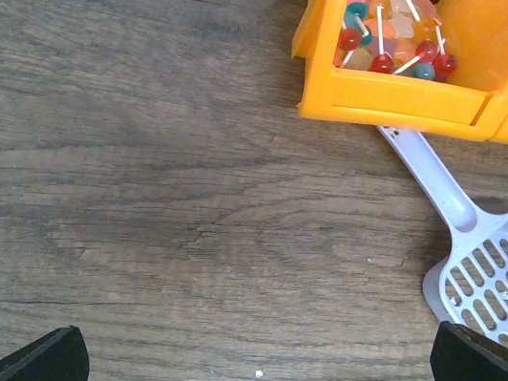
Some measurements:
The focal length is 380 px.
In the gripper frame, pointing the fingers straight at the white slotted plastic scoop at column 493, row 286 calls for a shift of 14.9 cm right and 7.1 cm down.
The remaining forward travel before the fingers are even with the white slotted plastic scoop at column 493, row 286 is 12.2 cm.
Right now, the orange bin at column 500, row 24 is 23.0 cm from the gripper tips.
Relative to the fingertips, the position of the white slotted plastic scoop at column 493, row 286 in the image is higher.
